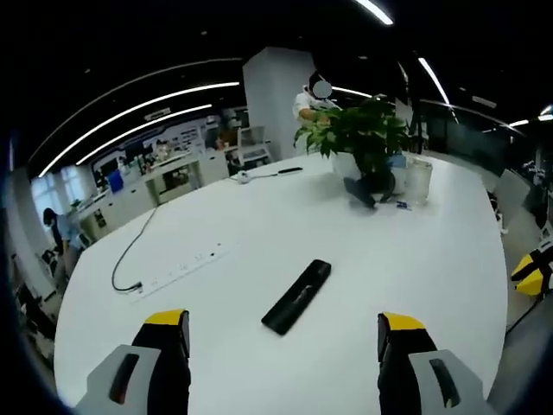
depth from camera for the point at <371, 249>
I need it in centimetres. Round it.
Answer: 34 cm
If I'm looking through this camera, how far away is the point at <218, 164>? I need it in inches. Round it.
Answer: 86 in
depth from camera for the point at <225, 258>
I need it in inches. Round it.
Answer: 15 in
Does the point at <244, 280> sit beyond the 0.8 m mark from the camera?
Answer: no
